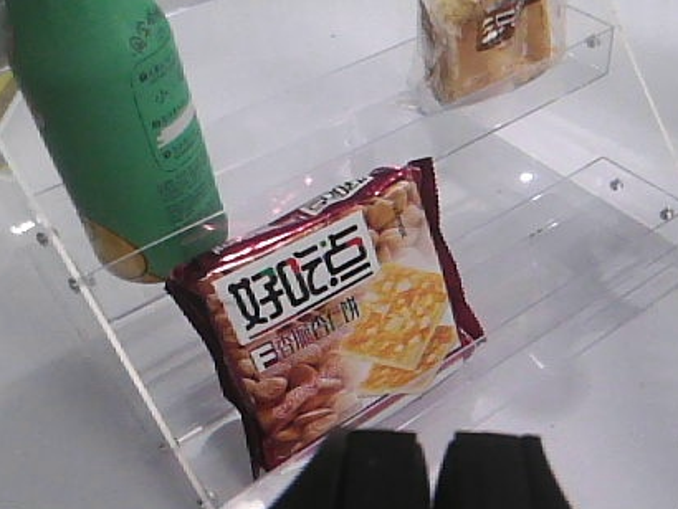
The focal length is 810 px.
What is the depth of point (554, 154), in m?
0.630
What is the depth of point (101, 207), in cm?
36.5
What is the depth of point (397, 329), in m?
0.426
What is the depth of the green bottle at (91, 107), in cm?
32.9
